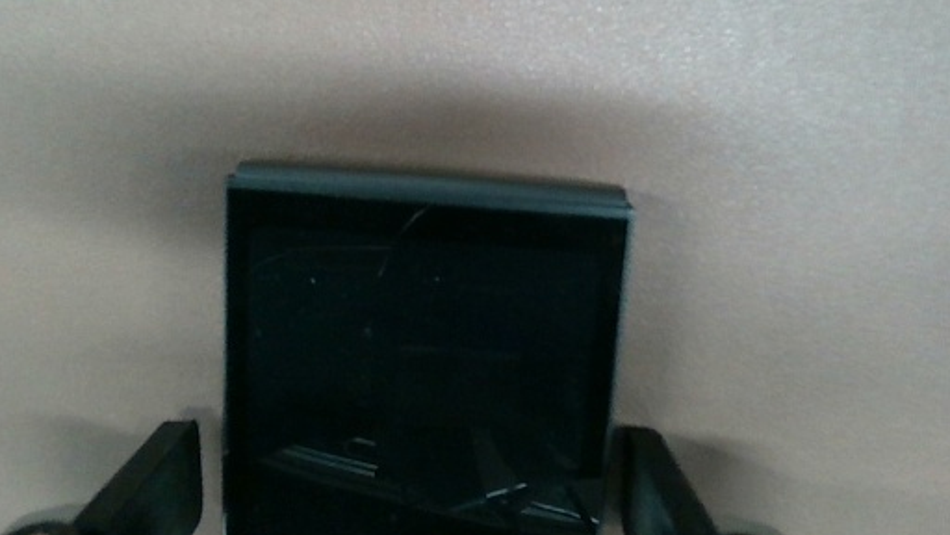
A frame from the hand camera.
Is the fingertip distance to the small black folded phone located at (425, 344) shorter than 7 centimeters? Yes
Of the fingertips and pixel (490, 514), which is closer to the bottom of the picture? Pixel (490, 514)
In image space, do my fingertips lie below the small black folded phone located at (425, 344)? Yes
